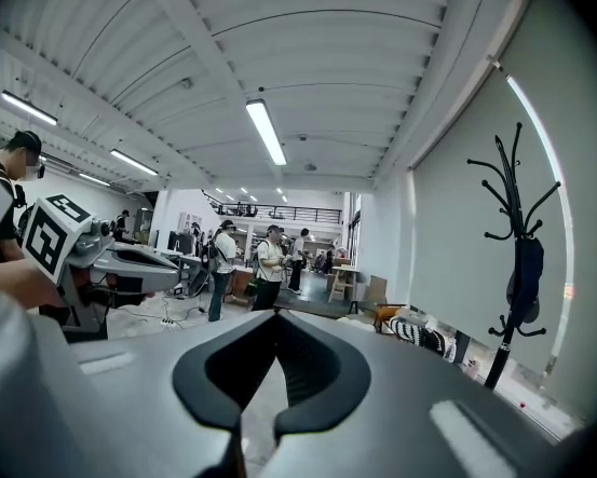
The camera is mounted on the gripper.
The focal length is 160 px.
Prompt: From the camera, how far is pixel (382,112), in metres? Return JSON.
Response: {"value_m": 1.526}

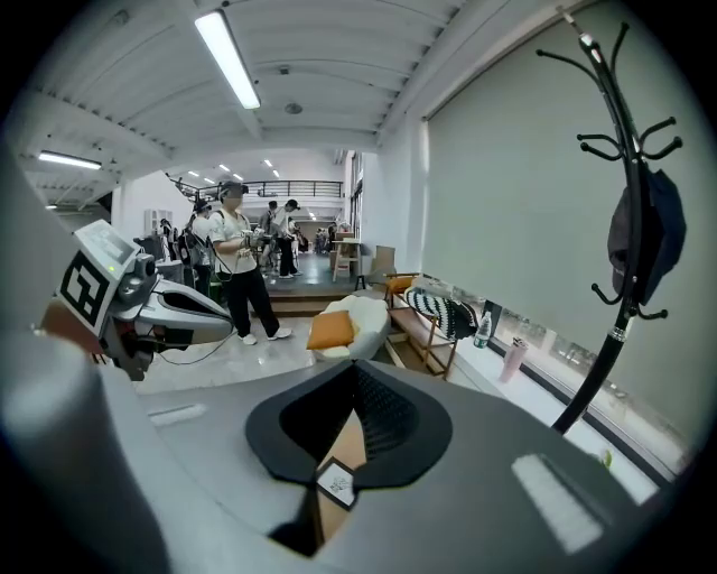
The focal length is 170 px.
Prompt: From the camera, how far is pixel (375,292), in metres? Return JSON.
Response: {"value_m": 2.140}

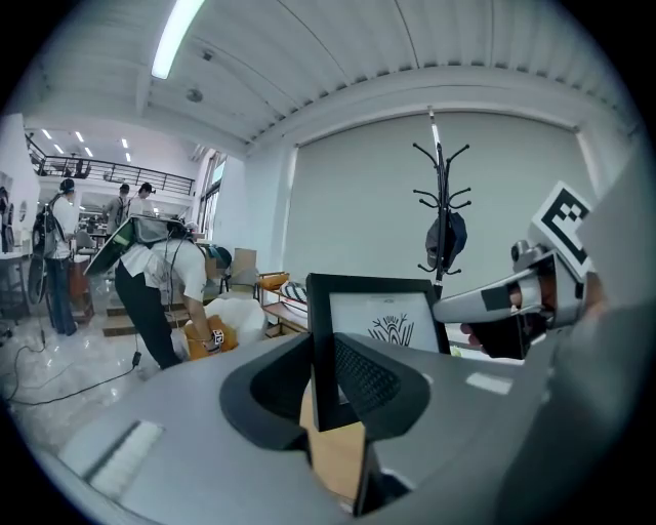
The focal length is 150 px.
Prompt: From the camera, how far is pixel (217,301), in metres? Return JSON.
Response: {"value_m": 1.557}

